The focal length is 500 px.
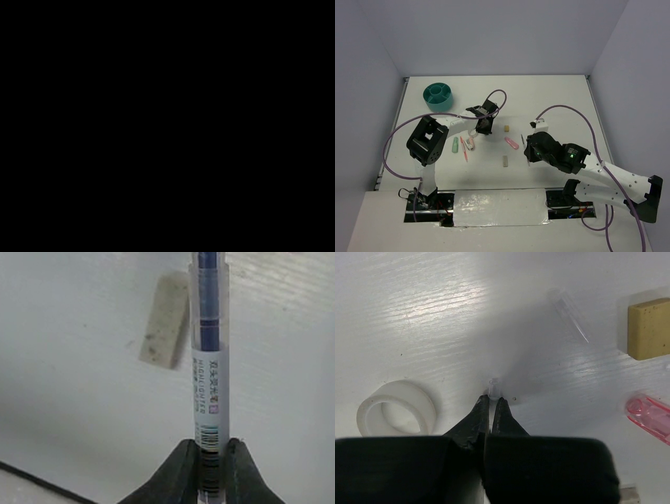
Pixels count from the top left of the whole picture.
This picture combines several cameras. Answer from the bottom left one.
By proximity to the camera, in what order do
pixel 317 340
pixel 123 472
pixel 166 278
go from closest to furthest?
1. pixel 317 340
2. pixel 166 278
3. pixel 123 472

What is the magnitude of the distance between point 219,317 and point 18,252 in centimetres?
25.4

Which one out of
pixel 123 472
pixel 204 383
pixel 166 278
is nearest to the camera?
pixel 204 383

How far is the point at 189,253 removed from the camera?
0.30 metres

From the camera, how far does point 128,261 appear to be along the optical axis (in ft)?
1.05

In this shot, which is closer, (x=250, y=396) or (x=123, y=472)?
(x=250, y=396)

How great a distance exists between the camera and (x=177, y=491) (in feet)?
0.34

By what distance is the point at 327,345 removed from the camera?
27.6cm

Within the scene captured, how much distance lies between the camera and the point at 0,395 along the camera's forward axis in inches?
14.23

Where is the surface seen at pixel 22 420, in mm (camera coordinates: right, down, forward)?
(-98, 29, 356)

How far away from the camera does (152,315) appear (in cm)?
30.6

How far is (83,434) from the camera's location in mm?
339

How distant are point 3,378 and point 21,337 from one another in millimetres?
32

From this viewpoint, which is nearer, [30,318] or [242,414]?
[242,414]

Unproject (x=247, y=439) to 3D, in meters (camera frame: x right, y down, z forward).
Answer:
(0.049, 0.037, 0.298)

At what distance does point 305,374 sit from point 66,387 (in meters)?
0.16

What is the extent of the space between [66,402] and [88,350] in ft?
0.13

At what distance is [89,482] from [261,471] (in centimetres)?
11.7

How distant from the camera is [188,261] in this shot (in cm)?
30.4

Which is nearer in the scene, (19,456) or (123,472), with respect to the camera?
(123,472)

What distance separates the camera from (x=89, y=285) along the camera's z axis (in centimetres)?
33.0

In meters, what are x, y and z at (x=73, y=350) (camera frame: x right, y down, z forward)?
(-0.061, -0.018, 0.338)
